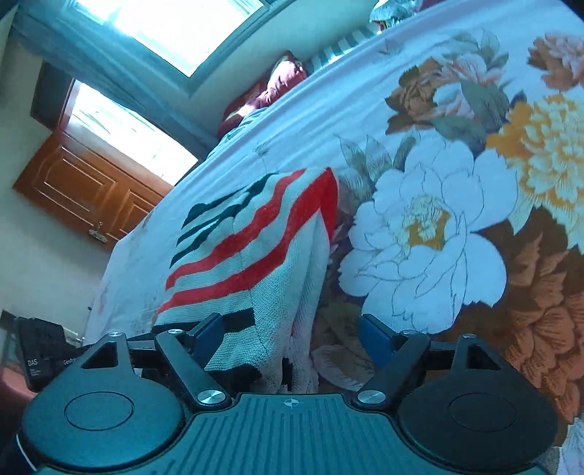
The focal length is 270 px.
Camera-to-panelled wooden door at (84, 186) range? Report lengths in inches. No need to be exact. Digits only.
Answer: 76
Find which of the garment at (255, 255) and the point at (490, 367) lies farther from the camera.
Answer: garment at (255, 255)
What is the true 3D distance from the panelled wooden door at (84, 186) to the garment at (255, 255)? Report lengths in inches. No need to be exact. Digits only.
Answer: 104
